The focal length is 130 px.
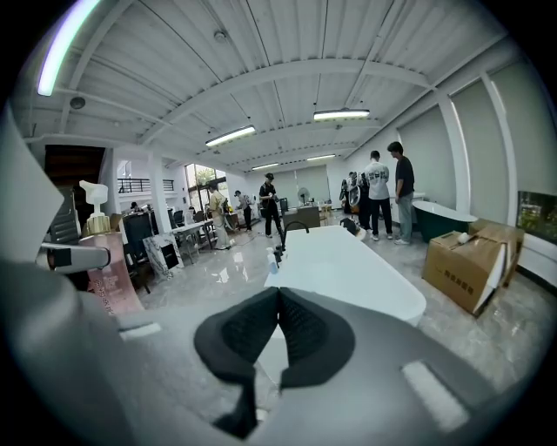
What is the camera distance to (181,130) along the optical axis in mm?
2235

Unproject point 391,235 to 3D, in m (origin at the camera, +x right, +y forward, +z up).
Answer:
(2.330, 2.231, -0.296)

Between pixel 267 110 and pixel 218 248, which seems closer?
pixel 267 110

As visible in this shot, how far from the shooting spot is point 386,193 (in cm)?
209.0

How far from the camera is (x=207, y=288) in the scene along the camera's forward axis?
1.670m

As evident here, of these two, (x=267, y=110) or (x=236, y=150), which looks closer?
(x=267, y=110)

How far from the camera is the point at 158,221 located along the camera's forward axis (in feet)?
7.951

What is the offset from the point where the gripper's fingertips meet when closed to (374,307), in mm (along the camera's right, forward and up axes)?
(412, 317, -309)

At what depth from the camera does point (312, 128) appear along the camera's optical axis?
309.2cm

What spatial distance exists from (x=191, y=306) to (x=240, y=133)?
3.301 m

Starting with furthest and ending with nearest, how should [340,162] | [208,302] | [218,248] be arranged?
[340,162] → [218,248] → [208,302]

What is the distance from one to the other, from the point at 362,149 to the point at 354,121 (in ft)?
7.286

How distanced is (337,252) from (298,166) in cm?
540.0

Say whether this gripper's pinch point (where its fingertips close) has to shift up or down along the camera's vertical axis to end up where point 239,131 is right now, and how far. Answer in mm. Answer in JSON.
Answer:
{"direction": "up", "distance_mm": 2012}

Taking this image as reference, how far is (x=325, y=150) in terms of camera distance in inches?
191.94

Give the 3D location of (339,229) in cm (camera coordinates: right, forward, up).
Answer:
(78.1, 159.0, -10.5)

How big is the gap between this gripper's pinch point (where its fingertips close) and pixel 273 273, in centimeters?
76.0

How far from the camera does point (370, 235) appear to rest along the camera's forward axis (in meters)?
2.661

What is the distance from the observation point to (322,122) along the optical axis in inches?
118.01

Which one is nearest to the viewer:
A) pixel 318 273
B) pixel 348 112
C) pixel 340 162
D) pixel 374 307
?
pixel 374 307

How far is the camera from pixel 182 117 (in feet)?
5.348

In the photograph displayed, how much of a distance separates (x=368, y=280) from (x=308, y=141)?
16.440 ft

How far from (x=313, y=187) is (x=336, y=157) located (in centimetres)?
180.0

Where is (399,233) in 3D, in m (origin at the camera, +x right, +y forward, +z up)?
(2.796, 2.422, -0.272)

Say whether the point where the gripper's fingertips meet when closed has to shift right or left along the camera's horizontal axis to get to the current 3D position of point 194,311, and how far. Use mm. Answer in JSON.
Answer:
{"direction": "left", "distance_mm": 954}

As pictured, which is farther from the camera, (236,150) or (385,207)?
(236,150)

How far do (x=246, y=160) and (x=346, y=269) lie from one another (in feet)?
19.460
